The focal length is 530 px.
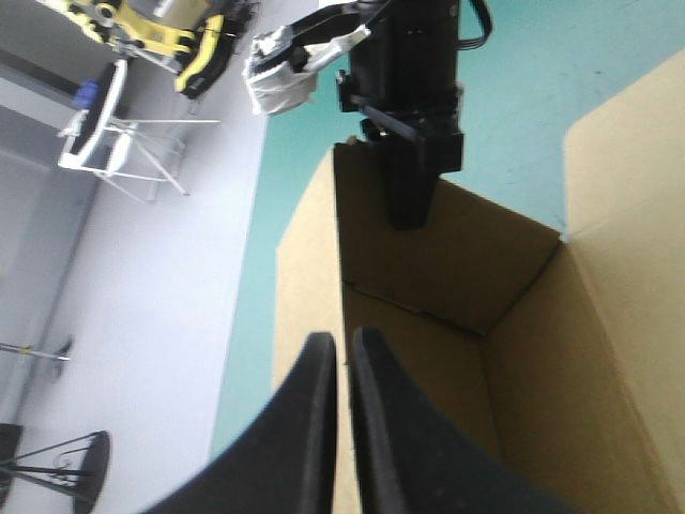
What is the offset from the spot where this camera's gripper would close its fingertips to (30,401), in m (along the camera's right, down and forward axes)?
(-2.259, 1.222, 3.810)

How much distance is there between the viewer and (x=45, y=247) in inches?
164.17

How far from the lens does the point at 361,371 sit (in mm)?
97

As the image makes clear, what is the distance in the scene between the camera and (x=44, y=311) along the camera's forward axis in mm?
4075

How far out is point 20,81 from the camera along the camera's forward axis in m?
3.948

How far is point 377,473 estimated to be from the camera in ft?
0.226

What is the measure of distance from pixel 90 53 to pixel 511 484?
452.2 centimetres

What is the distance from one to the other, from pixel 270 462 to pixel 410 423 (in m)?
0.022

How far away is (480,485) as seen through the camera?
0.063m

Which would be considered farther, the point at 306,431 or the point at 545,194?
the point at 545,194

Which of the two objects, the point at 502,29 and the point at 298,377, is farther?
the point at 502,29

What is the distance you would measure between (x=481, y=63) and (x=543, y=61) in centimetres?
8.1

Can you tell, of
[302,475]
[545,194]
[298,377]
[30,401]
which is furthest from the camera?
[30,401]

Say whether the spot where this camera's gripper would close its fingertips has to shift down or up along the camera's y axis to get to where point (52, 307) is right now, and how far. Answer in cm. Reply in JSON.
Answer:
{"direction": "down", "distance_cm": 56.4}

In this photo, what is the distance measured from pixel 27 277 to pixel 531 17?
14.311 feet

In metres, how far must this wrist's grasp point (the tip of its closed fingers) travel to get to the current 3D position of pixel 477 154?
0.453

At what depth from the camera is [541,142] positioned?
482 millimetres

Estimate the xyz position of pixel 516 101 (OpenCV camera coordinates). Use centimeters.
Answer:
(17.6, -12.8, 52.5)

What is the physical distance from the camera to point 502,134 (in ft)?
1.716

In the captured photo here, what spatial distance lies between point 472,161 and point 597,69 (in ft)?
0.444

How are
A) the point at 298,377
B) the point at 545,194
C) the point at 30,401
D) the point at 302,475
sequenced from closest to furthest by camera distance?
the point at 302,475
the point at 298,377
the point at 545,194
the point at 30,401

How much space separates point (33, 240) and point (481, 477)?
15.416 ft

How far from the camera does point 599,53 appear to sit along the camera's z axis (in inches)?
18.57

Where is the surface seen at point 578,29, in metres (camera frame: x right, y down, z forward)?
(0.225, -0.189, 0.501)

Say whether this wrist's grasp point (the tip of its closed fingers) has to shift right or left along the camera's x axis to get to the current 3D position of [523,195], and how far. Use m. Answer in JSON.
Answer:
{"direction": "right", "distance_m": 0.164}

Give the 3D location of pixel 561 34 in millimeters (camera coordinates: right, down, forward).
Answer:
(215, -189, 514)
